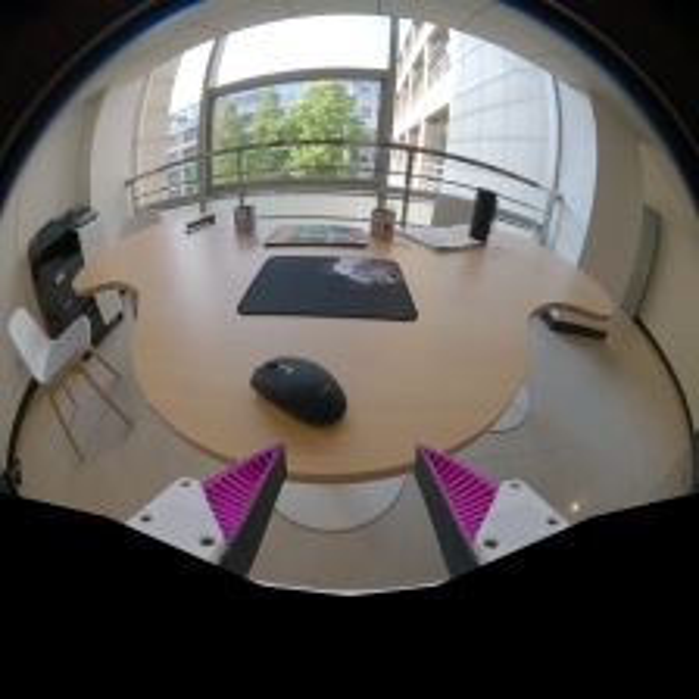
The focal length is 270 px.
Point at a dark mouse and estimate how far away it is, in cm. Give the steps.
Position in the image: (304, 388)
Opposite edges: (286, 411), (316, 367)
Size in pixels = √((316 - 286)² + (411 - 367)²) = 53 px
Actual size ≈ 5.4 cm
Distance from the camera = focal length × actual size / size in pixels = 270 × 5.4 / 53 = 27.5 cm
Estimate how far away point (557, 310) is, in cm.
56.9
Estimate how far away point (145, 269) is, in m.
0.575
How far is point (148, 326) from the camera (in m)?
0.378
